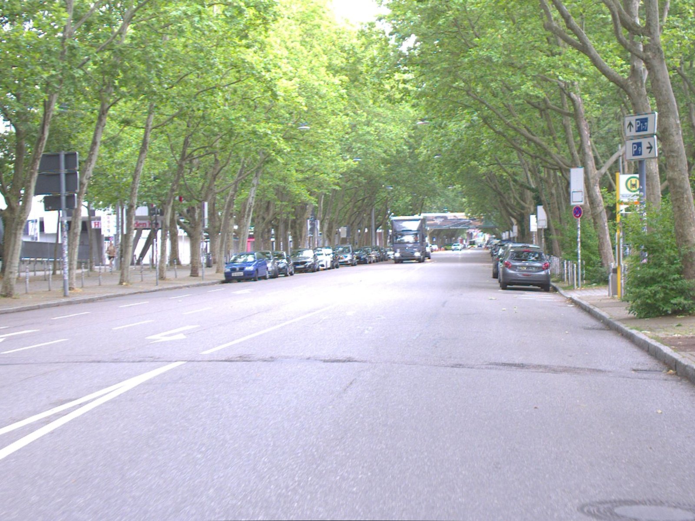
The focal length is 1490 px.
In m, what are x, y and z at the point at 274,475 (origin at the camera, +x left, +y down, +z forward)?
(0.46, 1.36, 9.48)

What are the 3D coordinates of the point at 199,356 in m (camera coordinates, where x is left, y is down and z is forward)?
(1.93, 1.23, 19.31)

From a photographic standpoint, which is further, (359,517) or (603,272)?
(603,272)

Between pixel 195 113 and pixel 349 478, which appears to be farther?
pixel 195 113

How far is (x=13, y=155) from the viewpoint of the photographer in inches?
2603

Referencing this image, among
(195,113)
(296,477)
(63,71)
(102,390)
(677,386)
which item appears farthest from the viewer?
(195,113)

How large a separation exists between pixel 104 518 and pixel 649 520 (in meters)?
3.07

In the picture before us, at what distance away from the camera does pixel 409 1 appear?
4820 cm

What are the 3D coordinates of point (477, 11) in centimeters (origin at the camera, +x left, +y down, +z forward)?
(-436, -828, 4990)

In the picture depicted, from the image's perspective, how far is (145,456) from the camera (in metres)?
10.3

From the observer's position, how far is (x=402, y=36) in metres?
53.3

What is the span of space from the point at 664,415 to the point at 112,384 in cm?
558

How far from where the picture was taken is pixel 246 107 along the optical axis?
2654 inches

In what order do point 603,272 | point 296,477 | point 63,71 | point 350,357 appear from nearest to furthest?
point 296,477 → point 350,357 → point 63,71 → point 603,272

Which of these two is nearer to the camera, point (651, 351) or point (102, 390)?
point (102, 390)

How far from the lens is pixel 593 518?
28.0ft

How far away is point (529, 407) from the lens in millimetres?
13955

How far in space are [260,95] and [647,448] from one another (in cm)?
5825

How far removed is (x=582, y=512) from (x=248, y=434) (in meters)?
3.55

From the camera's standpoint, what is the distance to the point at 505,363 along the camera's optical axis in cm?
1890

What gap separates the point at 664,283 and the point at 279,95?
1601 inches

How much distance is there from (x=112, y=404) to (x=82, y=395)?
0.90m

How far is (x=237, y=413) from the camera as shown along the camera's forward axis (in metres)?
12.8
